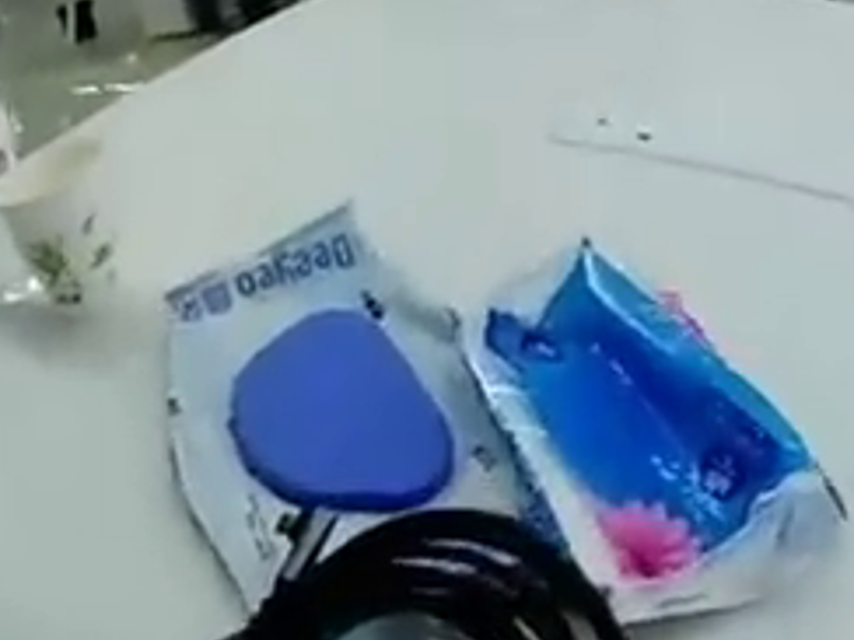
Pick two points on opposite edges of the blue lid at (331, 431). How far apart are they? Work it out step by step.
Real span ≈ 7.5 cm
Edges: (257, 481), (417, 375)
Apparent span = √((417 - 257)² + (481 - 375)²) = 192 px
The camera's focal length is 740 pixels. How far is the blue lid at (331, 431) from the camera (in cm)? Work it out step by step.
Depth = focal length × real span / apparent span = 740 × 7.5 / 192 = 28.9 cm
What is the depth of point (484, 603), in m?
0.192
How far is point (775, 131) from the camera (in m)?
0.431
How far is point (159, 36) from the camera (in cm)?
383.0
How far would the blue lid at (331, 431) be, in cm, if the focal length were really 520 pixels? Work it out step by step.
Depth = focal length × real span / apparent span = 520 × 7.5 / 192 = 20.3 cm
